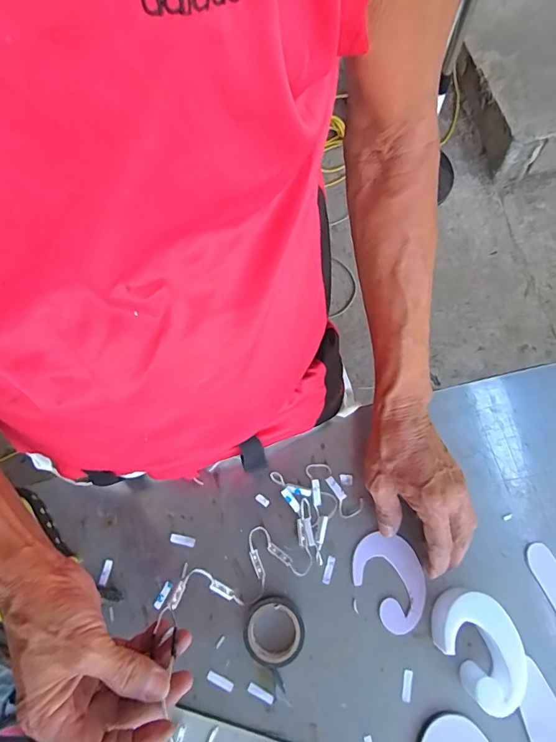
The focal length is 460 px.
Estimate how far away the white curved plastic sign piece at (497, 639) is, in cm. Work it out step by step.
Edge pixels: (443, 592), (520, 705)
Real span ≈ 12.3 cm
Apparent span = √((520 - 443)² + (705 - 592)²) = 137 px
Distance from the camera = focal length × real span / apparent span = 460 × 12.3 / 137 = 41.3 cm
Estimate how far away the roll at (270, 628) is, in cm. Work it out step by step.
Edge pixels: (275, 596), (275, 668)
Real span ≈ 6.7 cm
Apparent span = 668 - 596 = 72 px
Distance from the camera = focal length × real span / apparent span = 460 × 6.7 / 72 = 42.8 cm
